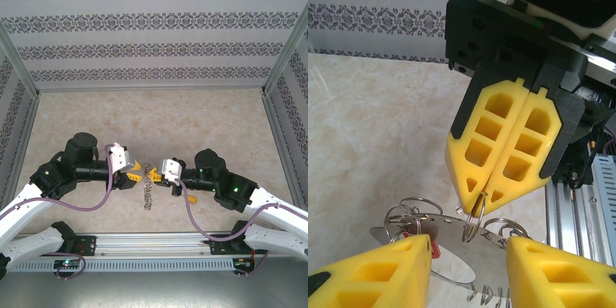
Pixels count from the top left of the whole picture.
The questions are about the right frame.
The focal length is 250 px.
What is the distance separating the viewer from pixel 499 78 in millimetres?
114

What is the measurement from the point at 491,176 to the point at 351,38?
2.670 ft

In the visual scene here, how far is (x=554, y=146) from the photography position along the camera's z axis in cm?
11.3

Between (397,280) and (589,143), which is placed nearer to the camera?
(397,280)

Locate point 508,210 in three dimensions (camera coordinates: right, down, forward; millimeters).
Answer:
(76, 92, 410)

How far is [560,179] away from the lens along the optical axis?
0.442 meters

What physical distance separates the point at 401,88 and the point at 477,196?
0.560 meters

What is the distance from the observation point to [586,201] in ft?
1.366

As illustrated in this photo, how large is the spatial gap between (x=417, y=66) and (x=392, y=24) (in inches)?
5.78

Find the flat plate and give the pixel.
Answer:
(456, 257)

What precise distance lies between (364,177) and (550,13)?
0.417 m

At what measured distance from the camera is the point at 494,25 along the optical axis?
0.115 m

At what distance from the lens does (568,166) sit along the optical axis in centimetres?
45.4

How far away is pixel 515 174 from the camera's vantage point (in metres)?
0.123

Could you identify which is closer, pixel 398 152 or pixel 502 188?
pixel 502 188

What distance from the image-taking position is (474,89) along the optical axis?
11.4 cm

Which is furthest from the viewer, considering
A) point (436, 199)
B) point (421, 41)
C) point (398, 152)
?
point (421, 41)

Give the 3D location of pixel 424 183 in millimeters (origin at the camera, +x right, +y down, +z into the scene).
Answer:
(-65, 53, 446)
